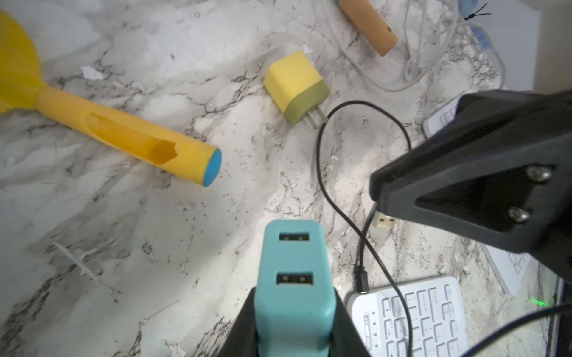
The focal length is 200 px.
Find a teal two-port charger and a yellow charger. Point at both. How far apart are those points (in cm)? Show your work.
Teal two-port charger: pixel (294, 272), depth: about 7.1 cm
Yellow charger: pixel (294, 85), depth: about 16.6 cm
Offset across the image: about 10.4 cm
Depth offset = 16.6 - 7.1 = 9.5 cm
Distance = sqrt(offset across the image^2 + depth offset^2) = sqrt(10.4^2 + 9.5^2) = 14.1 cm
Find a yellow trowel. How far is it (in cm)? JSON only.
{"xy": [124, 135], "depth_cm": 12.0}
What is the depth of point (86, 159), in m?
0.13
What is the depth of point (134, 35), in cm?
15.2
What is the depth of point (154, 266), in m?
0.13
